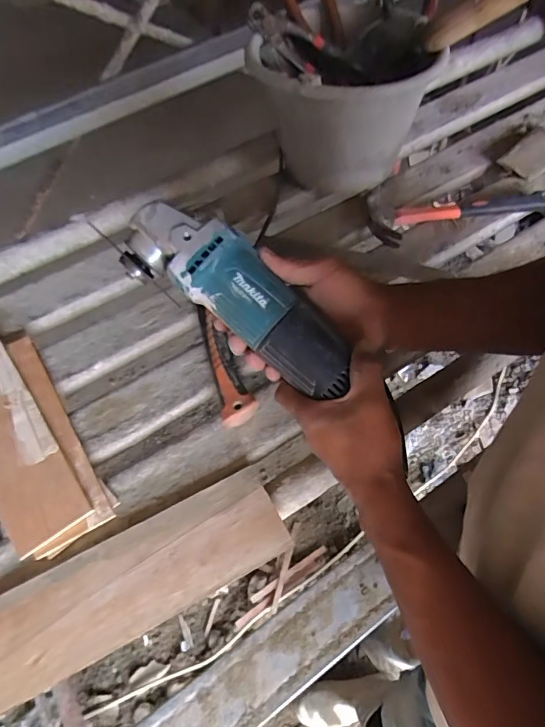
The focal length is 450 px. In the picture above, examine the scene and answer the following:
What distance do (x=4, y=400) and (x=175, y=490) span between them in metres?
0.22

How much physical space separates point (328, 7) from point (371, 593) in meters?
0.73

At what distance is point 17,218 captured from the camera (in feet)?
4.72

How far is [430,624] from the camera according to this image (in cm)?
28.3

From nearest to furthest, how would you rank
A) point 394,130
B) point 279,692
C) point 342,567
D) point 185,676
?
point 279,692 → point 342,567 → point 394,130 → point 185,676

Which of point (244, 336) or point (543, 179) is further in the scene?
point (543, 179)

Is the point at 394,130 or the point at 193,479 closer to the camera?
the point at 193,479

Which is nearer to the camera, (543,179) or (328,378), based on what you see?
(328,378)

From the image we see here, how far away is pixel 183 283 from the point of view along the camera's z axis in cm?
37.6

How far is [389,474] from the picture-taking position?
1.117 ft

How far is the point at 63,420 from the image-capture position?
1.696 feet

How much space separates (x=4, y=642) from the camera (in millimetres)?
393

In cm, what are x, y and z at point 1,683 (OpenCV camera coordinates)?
(-23.2, 27.6, 37.2)

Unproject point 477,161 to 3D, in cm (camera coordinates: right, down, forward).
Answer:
(32.2, -30.9, 71.7)

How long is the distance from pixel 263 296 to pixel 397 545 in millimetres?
220

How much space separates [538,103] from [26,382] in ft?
2.93

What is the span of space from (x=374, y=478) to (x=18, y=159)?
965 millimetres

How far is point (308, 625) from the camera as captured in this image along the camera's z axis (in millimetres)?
457

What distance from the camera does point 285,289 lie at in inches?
15.34

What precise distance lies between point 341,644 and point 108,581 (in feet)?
0.81

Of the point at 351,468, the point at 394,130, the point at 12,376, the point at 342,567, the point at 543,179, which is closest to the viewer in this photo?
the point at 351,468

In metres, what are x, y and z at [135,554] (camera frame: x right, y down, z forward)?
(-0.134, 0.190, 0.434)

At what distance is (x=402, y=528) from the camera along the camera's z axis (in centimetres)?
31.7
